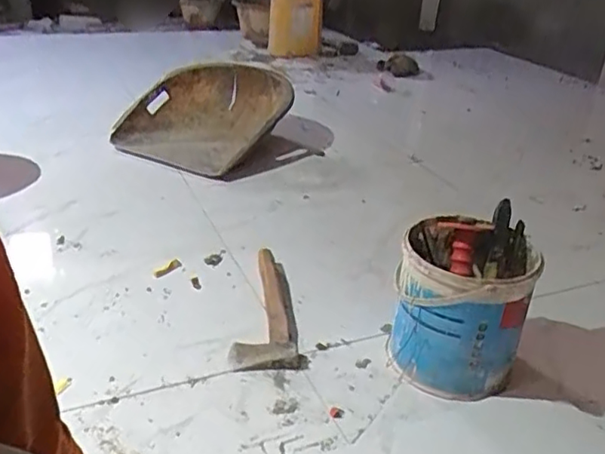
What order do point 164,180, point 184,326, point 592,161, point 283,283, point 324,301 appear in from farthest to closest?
1. point 592,161
2. point 164,180
3. point 324,301
4. point 283,283
5. point 184,326

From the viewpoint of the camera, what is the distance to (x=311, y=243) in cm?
127.1

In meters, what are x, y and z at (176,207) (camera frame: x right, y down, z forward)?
(-0.292, -0.046, 1.389)

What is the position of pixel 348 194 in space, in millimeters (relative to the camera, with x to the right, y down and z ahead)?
(104, -74, 1351)

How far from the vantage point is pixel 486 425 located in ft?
2.547

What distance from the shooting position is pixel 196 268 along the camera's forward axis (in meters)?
1.102

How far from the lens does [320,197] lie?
1.387 metres

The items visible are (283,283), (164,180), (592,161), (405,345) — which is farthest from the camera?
(592,161)

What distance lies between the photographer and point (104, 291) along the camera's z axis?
1.014 meters

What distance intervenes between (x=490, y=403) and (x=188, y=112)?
4.584ft

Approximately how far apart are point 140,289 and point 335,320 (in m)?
0.378

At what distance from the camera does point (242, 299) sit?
39.66 inches

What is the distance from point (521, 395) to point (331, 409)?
272mm

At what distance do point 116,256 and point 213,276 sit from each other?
0.681 ft

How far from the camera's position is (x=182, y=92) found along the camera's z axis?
2004 millimetres

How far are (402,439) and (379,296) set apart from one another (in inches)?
15.23

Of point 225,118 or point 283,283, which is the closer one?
point 283,283

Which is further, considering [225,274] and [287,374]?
[225,274]

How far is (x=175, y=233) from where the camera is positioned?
126.7 centimetres

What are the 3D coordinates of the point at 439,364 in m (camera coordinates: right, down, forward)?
(0.186, 0.187, 0.815)

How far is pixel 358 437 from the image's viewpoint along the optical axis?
0.752 meters

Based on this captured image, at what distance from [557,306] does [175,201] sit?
0.842 metres

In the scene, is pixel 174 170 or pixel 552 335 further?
pixel 174 170
